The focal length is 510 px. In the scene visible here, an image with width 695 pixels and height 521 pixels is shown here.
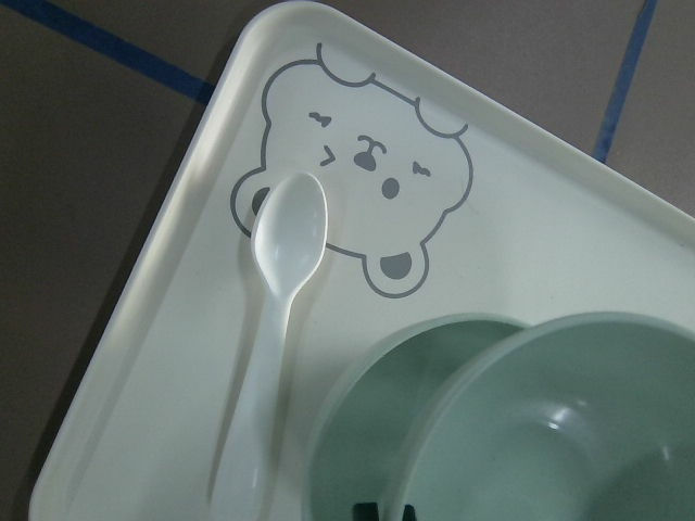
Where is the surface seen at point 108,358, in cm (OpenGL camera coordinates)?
(-9.9, -3.9, -20.8)

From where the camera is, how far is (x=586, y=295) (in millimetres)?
280

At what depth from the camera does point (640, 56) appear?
296 millimetres

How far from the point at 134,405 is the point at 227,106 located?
0.444ft

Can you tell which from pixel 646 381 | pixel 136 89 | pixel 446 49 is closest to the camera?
pixel 646 381

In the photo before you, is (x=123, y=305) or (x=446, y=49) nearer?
(x=123, y=305)

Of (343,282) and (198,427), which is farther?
(343,282)

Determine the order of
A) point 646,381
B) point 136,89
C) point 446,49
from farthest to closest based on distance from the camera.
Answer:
1. point 446,49
2. point 136,89
3. point 646,381

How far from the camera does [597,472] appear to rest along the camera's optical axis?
0.671 ft

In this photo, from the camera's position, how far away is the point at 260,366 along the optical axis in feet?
0.736

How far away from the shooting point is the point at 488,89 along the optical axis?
10.50 inches

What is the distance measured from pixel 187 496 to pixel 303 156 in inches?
6.30

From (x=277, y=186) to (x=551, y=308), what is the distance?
16.1cm

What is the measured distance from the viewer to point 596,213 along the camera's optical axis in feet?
0.929

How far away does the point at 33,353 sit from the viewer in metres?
0.206

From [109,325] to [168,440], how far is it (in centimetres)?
5.6

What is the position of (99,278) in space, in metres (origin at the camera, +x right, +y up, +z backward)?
(-0.105, -0.006, -0.213)

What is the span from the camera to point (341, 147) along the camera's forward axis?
0.242 meters

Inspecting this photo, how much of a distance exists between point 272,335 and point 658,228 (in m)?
0.232

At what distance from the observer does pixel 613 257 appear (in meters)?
0.286

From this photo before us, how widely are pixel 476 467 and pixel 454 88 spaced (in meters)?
0.177

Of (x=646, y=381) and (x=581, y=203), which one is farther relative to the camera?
(x=581, y=203)

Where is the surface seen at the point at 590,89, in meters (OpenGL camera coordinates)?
(0.137, 0.098, -0.285)
